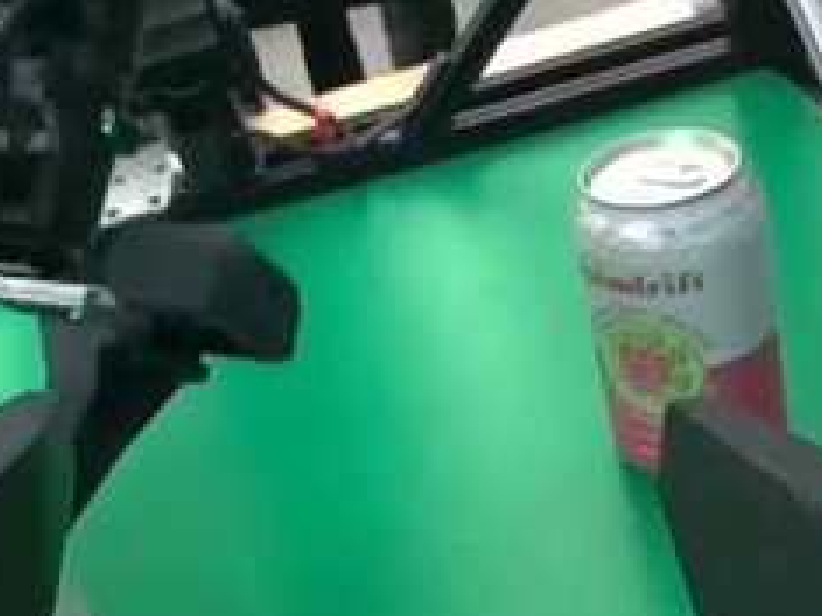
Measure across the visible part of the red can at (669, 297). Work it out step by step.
Real size ≈ 5.9 cm
Endpoints: (594, 308), (770, 283)
Size in pixels = √((770 − 594)² + (308 − 283)²) = 178 px
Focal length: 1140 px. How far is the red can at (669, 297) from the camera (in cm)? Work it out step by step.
Depth = focal length × real size / size in pixels = 1140 × 5.9 / 178 = 37.8 cm
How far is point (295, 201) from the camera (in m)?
0.74
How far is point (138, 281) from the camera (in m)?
0.29
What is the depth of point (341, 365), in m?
0.56
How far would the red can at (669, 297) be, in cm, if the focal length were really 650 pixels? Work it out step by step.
Depth = focal length × real size / size in pixels = 650 × 5.9 / 178 = 21.5 cm
